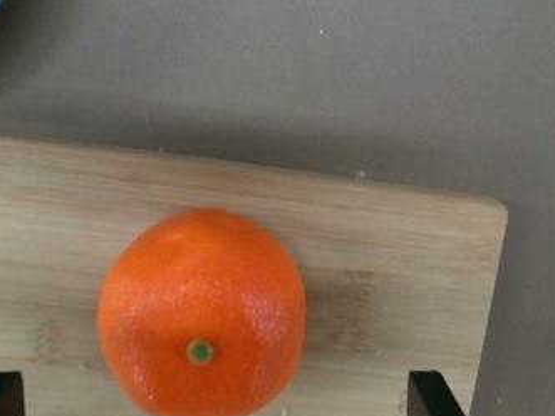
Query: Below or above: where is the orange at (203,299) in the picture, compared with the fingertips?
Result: above
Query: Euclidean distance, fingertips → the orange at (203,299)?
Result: roughly 1.8 inches
